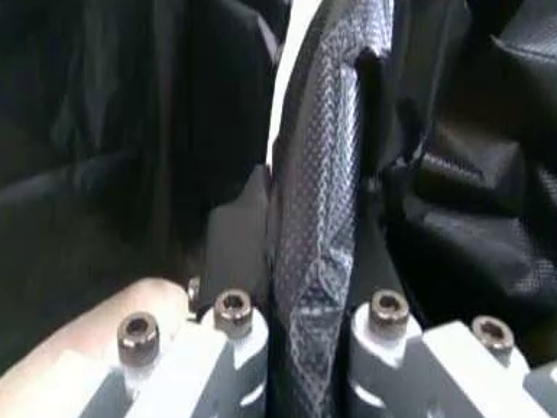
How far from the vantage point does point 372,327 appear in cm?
9.2

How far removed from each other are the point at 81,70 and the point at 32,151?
6.0 cm

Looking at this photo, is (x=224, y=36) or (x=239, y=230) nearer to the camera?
(x=239, y=230)

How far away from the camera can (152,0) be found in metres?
0.381

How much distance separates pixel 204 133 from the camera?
1.318 ft

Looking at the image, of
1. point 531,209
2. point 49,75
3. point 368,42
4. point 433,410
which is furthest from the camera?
point 49,75

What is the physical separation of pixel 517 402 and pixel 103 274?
1.280ft

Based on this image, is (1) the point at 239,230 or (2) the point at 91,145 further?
(2) the point at 91,145

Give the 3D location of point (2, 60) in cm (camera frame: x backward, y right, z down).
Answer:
(-28.4, -17.7, -7.2)

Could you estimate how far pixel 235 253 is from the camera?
0.358ft

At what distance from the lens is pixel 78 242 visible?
0.376 metres

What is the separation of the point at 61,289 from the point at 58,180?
0.230 ft

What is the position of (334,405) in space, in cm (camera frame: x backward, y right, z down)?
(-9.5, 1.1, 2.9)

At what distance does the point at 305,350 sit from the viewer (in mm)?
94

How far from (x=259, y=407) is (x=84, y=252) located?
1.089 feet

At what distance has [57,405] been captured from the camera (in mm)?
71

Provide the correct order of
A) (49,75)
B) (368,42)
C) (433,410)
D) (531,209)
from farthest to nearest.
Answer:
(49,75) > (531,209) > (368,42) > (433,410)

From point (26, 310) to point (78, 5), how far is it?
178 mm

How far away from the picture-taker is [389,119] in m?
0.125

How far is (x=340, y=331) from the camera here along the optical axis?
0.318 feet

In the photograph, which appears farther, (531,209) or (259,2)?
(259,2)

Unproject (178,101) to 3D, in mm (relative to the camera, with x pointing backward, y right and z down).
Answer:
(-413, -90, -72)

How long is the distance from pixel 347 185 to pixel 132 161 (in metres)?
0.340
